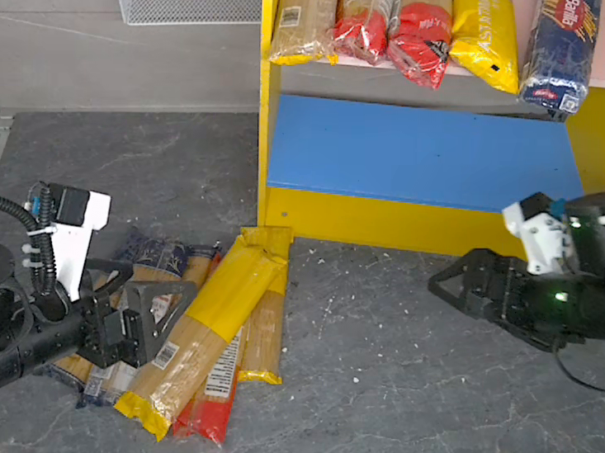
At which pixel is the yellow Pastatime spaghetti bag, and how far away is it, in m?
(489, 49), 0.681 m
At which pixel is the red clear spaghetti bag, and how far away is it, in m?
(205, 417), 0.808 m
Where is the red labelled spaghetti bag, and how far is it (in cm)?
(368, 42), 68.6 cm
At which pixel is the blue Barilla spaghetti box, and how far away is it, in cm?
(560, 68), 65.4 cm
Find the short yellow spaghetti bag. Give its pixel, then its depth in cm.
(262, 340), 89.3 cm
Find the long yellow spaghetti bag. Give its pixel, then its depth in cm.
(155, 394), 80.5 cm
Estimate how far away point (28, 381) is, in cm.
88.4
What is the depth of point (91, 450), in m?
0.824
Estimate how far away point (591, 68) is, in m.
0.659
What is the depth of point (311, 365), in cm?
89.9
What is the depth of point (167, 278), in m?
0.939
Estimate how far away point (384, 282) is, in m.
0.988
